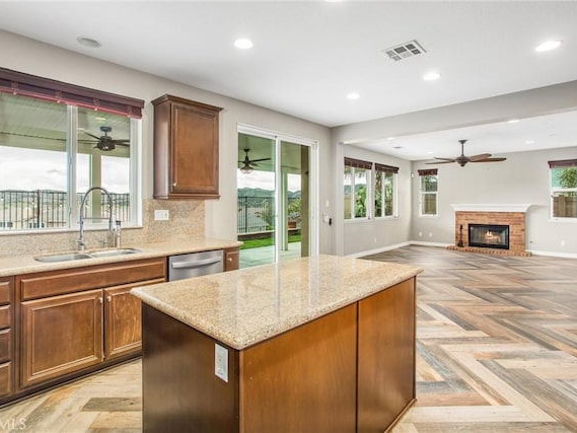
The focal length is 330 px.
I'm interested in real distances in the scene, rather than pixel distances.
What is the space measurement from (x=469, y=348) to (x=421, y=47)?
8.95 ft

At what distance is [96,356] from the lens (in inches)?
95.2

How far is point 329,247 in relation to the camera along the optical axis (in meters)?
5.93

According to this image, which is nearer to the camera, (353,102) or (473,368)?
(473,368)

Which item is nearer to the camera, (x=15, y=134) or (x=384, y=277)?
(x=384, y=277)

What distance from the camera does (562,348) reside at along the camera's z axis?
3.05 metres

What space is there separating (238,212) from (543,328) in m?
3.66

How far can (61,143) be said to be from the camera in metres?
2.92

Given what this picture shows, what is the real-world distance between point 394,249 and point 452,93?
573 cm

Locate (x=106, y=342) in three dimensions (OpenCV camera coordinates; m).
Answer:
(-1.38, 0.95, 2.47)

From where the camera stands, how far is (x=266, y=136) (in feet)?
15.9

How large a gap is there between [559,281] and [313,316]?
6.24m

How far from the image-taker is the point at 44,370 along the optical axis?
2174 mm

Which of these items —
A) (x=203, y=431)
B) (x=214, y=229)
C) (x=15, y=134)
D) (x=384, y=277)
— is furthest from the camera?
(x=214, y=229)

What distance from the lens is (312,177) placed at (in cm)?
573

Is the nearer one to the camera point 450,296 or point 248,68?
point 248,68

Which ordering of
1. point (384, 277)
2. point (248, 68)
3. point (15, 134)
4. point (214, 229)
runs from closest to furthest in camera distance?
1. point (384, 277)
2. point (15, 134)
3. point (248, 68)
4. point (214, 229)

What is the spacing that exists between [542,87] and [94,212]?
506cm

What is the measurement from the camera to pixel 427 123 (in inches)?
191

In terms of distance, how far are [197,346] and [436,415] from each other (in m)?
1.71

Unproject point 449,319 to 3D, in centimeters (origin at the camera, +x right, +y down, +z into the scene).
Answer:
(180, 116, 376)

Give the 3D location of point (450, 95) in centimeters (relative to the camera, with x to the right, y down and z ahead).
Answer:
(204, -152, 422)

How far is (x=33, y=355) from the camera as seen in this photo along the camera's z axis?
2126mm
